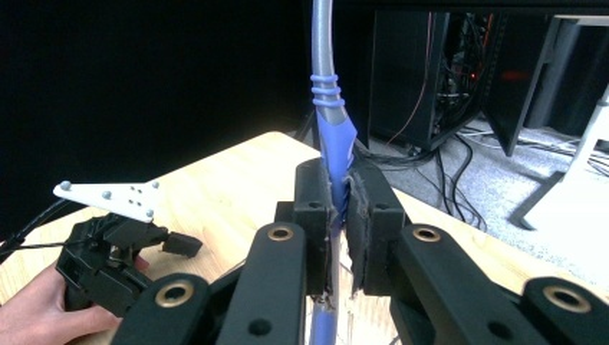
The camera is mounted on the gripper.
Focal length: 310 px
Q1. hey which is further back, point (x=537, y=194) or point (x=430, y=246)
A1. point (x=537, y=194)

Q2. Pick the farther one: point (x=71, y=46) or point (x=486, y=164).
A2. point (x=486, y=164)

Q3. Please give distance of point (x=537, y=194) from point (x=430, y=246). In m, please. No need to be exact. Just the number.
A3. 1.6

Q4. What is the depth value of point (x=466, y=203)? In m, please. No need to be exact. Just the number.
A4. 1.3

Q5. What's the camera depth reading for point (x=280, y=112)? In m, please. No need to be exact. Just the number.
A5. 1.3

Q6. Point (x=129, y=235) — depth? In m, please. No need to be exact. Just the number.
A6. 0.3

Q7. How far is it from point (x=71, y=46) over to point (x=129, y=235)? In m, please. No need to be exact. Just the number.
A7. 0.7

